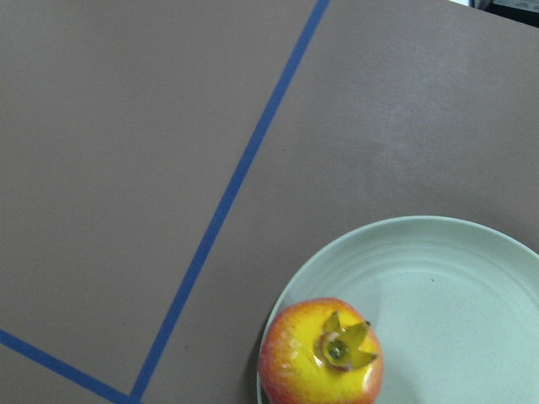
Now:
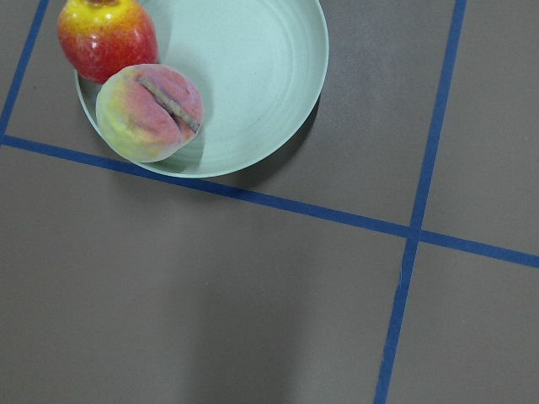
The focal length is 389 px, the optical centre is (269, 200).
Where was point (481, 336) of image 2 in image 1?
out of view
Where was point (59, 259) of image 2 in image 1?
out of view
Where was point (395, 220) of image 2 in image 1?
out of view
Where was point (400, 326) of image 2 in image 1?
out of view
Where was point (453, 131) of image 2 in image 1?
out of view
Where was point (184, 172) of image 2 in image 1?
out of view
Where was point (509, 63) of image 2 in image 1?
out of view
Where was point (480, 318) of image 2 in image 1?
out of view
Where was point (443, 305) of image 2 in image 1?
out of view
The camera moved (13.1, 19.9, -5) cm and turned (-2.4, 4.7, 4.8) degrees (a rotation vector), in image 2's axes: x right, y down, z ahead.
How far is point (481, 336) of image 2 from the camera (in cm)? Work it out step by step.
In image 1: out of view, so can't triangulate
Depth ≈ 33.3 cm
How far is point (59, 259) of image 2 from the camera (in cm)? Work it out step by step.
In image 1: out of view, so can't triangulate
Depth ≈ 36.3 cm
